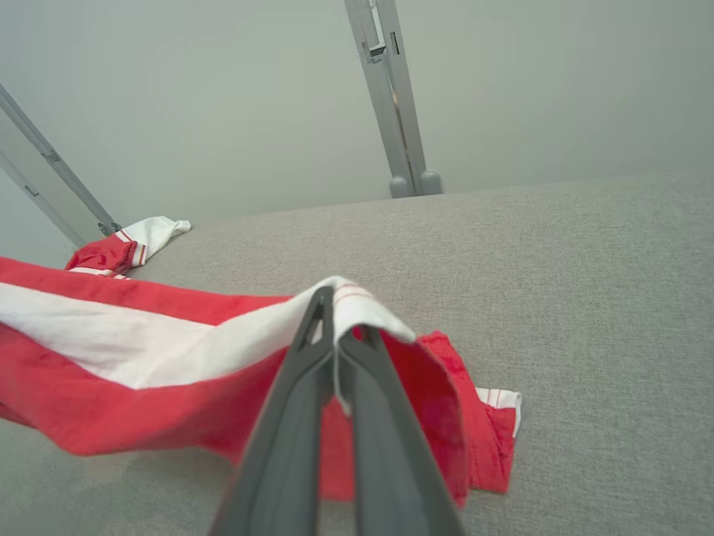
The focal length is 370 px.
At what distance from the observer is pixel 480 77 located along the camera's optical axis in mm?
629

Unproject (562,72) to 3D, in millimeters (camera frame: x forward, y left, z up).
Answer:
(593, -321, 306)

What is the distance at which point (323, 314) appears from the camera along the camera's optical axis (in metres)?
0.09

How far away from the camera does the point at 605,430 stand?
0.744ft

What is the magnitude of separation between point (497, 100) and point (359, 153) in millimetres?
274

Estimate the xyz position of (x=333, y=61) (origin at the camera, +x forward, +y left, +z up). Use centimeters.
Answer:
(66.1, 4.2, 37.5)

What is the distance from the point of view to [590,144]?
0.66 meters

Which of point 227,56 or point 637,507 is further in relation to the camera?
point 227,56

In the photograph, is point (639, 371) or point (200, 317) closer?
point (200, 317)

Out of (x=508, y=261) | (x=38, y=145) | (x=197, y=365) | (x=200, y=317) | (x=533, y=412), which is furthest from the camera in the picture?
(x=38, y=145)

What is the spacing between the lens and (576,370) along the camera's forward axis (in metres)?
0.26

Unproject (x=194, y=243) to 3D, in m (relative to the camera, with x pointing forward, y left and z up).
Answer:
(0.569, 0.260, 0.038)

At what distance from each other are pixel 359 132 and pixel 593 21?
1.316 feet

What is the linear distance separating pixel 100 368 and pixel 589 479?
26.7 cm

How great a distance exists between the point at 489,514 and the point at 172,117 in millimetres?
940

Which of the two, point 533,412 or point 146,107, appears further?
point 146,107

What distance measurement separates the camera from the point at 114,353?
16.6 centimetres

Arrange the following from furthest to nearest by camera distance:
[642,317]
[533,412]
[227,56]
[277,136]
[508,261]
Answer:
[277,136], [227,56], [508,261], [642,317], [533,412]

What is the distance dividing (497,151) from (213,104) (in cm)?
59.8

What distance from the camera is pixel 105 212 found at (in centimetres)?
114.7

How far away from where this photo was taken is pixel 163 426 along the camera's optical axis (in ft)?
0.46

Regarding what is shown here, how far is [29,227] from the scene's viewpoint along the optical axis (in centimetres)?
94.9

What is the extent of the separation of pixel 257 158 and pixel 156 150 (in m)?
0.30
